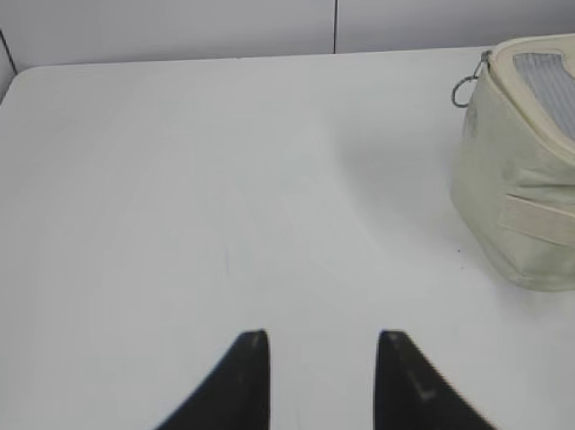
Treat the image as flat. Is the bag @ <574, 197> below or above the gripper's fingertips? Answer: Above.
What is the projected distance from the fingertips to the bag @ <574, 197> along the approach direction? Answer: Around 8.6 in.
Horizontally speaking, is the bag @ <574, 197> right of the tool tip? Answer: Yep.
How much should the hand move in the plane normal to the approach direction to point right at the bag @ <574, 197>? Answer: Right: 5.8 in and down: 1.4 in.
